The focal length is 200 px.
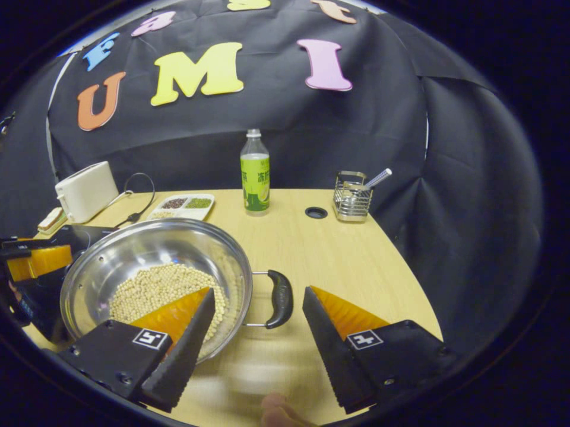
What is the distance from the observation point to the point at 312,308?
12.1cm

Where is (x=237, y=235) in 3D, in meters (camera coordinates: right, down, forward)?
(-0.095, 0.050, 0.378)

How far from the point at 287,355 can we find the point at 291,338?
0.091ft

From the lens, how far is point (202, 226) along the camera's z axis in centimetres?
27.3

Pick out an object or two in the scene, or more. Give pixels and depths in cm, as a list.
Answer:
- pot [155, 249]: 26.6 cm

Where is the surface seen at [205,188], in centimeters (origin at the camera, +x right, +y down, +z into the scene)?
(-30.5, -11.4, 69.1)

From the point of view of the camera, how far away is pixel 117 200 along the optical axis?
0.50 metres

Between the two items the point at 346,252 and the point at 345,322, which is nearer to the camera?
the point at 345,322

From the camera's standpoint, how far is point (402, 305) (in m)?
0.23

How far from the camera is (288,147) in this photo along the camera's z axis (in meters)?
0.65

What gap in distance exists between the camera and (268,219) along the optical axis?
0.43 metres

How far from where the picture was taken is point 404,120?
565mm

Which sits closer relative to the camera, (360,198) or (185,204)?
(360,198)

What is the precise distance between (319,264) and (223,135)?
573 mm

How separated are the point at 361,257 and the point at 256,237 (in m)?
0.21

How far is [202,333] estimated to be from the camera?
9.4 cm

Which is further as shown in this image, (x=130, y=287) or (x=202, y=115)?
(x=202, y=115)

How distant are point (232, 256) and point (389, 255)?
0.29 metres
